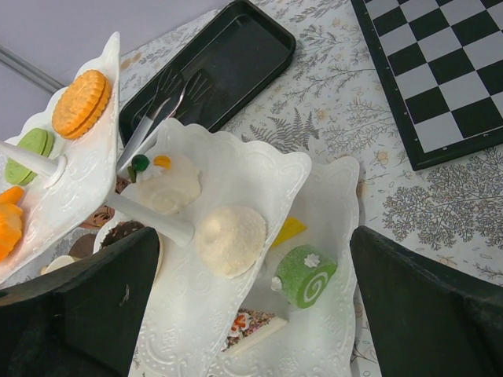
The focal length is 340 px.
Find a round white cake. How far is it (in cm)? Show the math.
Position in the image: (231, 232)
Edge pixels: (206, 263), (257, 212)
Size in pixels = sqrt((257 - 206)^2 + (263 - 212)^2) = 72 px
Real size ≈ 5.2 cm
Distance = focal length * real size / size in pixels = 340 * 5.2 / 72 = 24.6 cm
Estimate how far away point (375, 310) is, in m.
0.121
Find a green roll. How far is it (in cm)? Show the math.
Position in the image: (307, 269)
Edge pixels: (286, 298), (319, 251)
Size in pixels = sqrt((319 - 286)^2 + (298 - 251)^2) = 57 px
Real size ≈ 5.5 cm
Distance = focal length * real size / size in pixels = 340 * 5.5 / 57 = 32.8 cm
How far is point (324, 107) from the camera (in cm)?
44.9
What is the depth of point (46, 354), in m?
0.070
